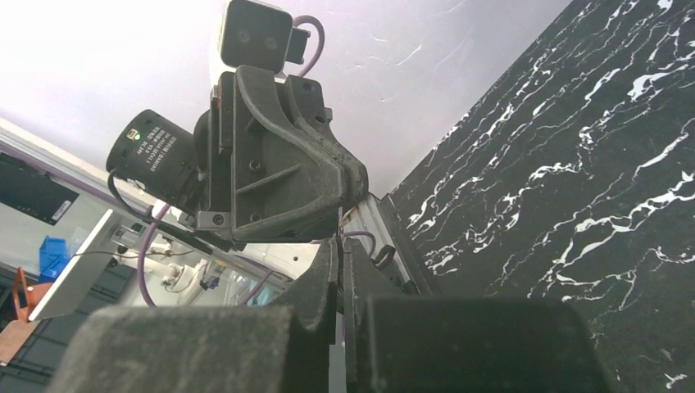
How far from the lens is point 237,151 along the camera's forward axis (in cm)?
19.2

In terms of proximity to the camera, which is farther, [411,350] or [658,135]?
[658,135]

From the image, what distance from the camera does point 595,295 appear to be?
0.340 m

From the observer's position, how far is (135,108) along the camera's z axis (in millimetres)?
632

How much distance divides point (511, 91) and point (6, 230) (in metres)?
2.962

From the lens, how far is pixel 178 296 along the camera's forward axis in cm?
134.4

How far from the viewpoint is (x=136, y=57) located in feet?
1.938

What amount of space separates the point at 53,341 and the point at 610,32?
9.095 ft

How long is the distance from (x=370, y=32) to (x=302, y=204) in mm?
578

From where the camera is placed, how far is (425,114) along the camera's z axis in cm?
73.1

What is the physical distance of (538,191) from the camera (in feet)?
1.498

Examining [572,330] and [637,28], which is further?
[637,28]

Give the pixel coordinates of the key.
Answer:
[340, 223]

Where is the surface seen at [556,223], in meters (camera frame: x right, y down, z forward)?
(0.244, 0.027, 0.412)

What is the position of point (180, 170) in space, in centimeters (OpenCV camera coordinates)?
(-12.1, -2.1, 25.7)

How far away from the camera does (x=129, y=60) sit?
23.28 inches

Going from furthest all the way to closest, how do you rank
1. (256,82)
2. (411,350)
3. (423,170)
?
(423,170)
(256,82)
(411,350)

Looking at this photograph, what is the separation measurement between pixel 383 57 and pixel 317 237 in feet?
1.836
